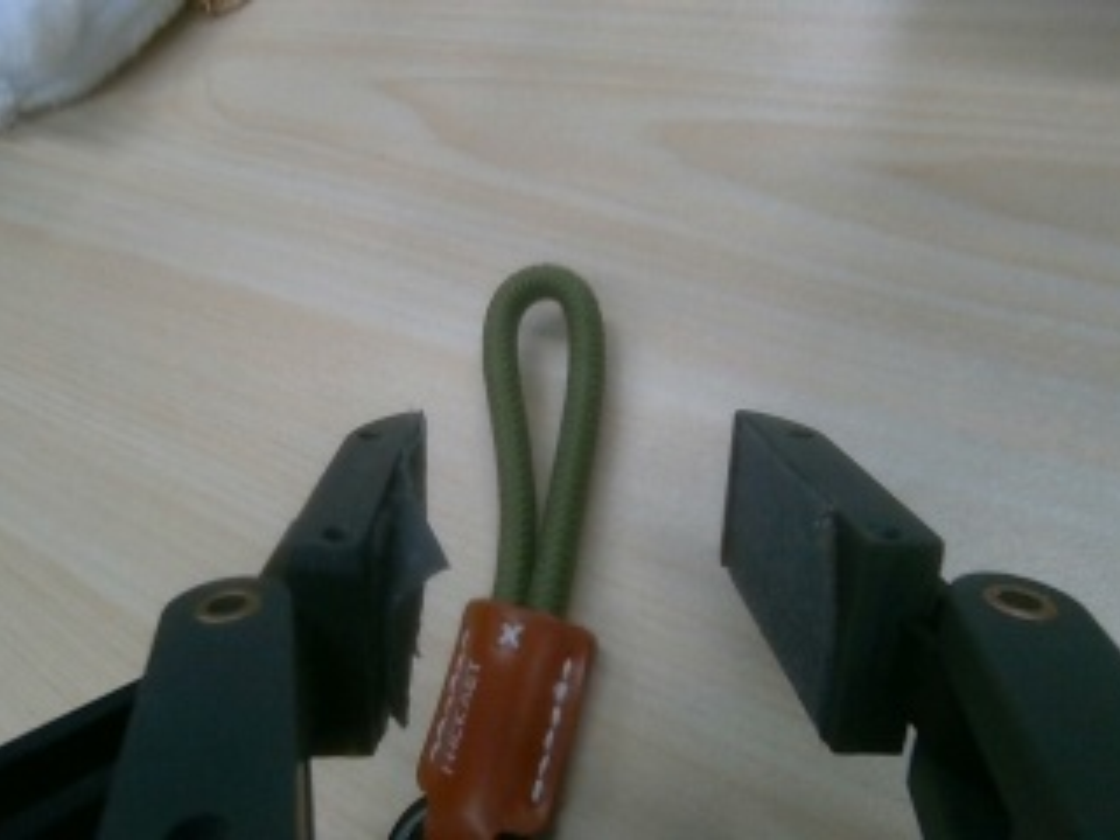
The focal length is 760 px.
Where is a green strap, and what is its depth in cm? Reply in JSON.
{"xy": [540, 551], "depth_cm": 13.9}
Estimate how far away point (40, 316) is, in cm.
24.0
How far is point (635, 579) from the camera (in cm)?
13.9
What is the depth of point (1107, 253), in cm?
13.1
